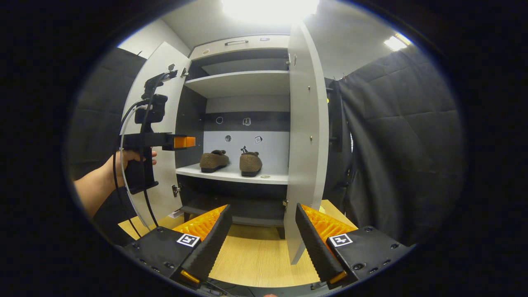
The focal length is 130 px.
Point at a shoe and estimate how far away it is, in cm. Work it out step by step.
Location: (250, 160)
Endpoints: (239, 164), (262, 164)
Size in pixels = 262 − 239 = 23 px
True size ≈ 8.4 cm
Depth = focal length × true size ÷ size in pixels = 130 × 8.4 ÷ 23 = 47.5 cm
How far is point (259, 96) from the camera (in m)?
0.718
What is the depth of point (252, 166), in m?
0.461
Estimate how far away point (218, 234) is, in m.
0.090
